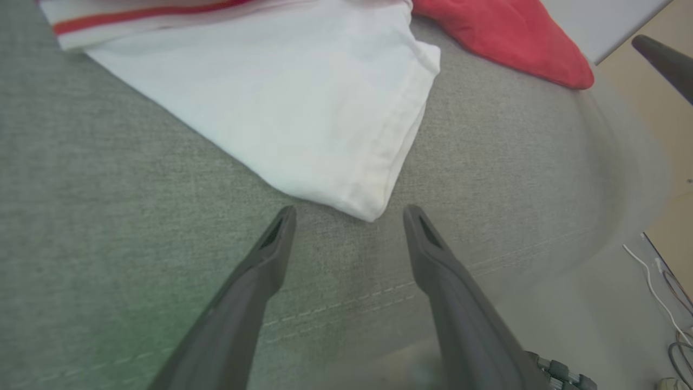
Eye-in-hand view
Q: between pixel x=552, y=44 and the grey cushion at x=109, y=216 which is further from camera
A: Pixel x=552, y=44.
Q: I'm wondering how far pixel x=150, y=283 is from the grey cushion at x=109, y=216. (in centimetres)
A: ~2.5 cm.
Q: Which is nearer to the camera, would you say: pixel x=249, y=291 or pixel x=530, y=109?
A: Pixel x=249, y=291.
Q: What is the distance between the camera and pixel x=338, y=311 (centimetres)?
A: ~10.7 cm.
